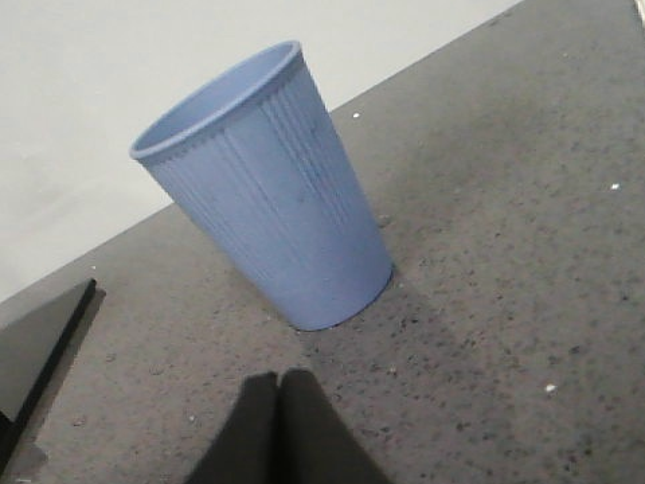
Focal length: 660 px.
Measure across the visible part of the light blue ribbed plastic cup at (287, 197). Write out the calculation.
True size: about 12.4 cm
Endpoints: (204, 86), (367, 303)
Size in the image = sqrt((367 - 204)^2 + (303 - 86)^2) = 271 px
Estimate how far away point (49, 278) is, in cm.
62.1
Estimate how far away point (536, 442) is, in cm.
18.1
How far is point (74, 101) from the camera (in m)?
0.57
